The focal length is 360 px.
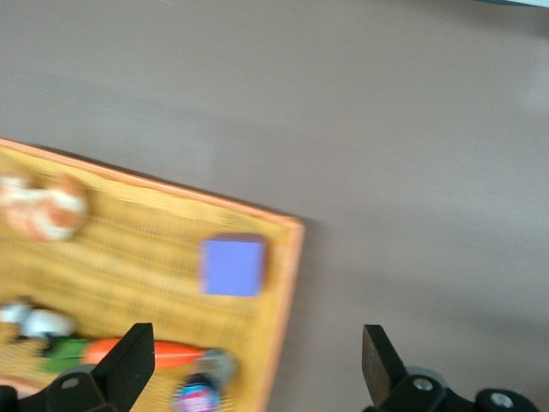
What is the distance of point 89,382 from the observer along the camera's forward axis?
0.106m

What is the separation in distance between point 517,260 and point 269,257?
1.013 ft

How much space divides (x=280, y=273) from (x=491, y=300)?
272mm

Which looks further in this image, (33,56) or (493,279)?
(33,56)

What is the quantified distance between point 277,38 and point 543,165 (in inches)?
14.21

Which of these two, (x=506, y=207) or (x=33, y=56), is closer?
(x=506, y=207)

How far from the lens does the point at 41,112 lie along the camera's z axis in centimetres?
46.8

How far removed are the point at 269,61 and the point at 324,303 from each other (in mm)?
312

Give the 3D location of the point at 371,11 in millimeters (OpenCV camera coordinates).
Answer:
(119, -237, 432)

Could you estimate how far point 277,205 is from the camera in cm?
45.0

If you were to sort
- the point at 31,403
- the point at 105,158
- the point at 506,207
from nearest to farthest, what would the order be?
the point at 31,403 < the point at 506,207 < the point at 105,158

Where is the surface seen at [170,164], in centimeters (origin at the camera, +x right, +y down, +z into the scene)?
(-13.4, -5.3, 45.8)

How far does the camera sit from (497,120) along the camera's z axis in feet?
1.398

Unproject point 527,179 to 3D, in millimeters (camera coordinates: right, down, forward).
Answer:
(310, -33, 426)

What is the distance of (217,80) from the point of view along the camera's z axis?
17.70 inches

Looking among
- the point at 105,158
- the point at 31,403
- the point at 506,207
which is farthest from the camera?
the point at 105,158

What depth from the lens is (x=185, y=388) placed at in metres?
0.375

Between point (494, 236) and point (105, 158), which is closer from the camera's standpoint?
point (494, 236)

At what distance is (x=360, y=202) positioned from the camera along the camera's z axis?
0.442 metres

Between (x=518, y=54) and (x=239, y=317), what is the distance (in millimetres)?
470

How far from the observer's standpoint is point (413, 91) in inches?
17.01

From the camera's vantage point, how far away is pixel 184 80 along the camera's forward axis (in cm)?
45.3

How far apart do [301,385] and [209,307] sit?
157 mm
